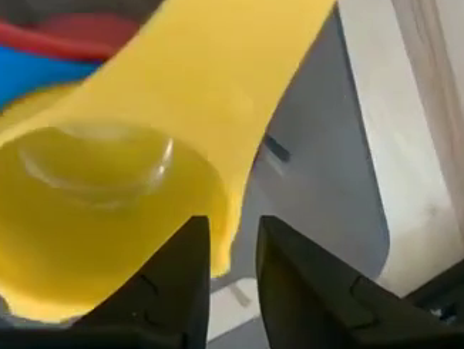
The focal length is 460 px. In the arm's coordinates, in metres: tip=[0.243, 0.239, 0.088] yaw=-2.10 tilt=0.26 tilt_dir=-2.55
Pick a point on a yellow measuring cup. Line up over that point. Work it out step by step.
Yellow measuring cup: pixel (114, 193)
Spot straight below the gripper: (165, 101)
Offset right in the picture: about -0.026 m
Offset up in the picture: about -0.014 m
Picture right, in the arm's axes = (cos(yaw), sin(yaw)) = (cos(-2.10), sin(-2.10)) = (-0.505, -0.863)
Picture up, in the arm's axes = (-sin(yaw), cos(yaw)) = (0.863, -0.505)
Move = offset right * picture right + offset up * picture up = -0.026 * (-0.505, -0.863) + (-0.014) * (0.863, -0.505) = (0.001, 0.030) m
Target = tip + move = (0.243, 0.239) + (0.001, 0.030) = (0.244, 0.269) m
Distance to move = sqrt(0.001^2 + 0.030^2) = 0.030 m
Lined up before the move (within 0.02 m)? 0.030 >= 0.02, so no
